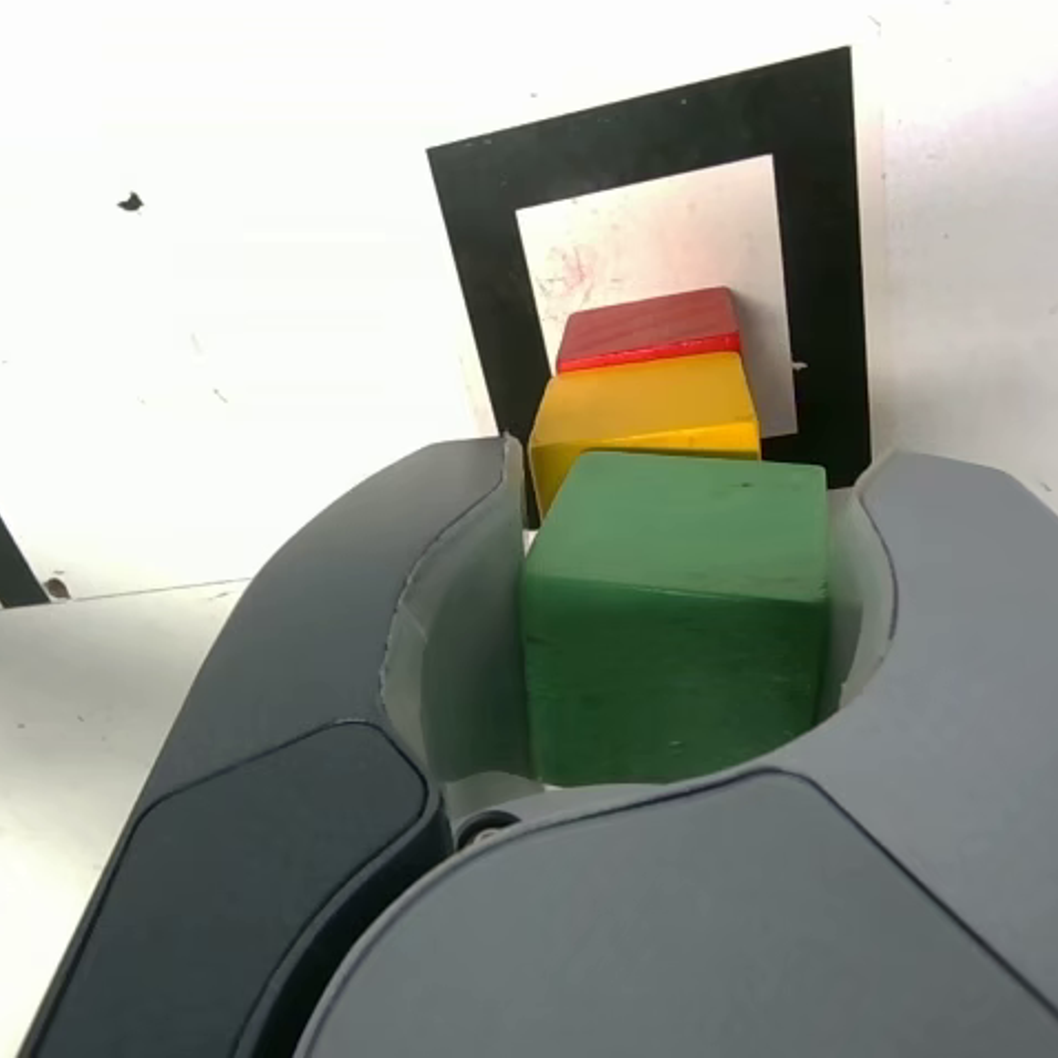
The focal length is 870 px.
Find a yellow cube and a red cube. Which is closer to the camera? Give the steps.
Yellow cube: at (645, 415), depth ~ 16.0 cm
Red cube: at (649, 328), depth ~ 19.5 cm
Comparison: 16.0 < 19.5
Answer: yellow cube
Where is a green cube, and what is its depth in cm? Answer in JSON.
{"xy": [680, 609], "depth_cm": 11.0}
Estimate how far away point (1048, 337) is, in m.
0.21
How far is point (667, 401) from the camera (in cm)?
16.3
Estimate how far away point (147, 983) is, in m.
0.06
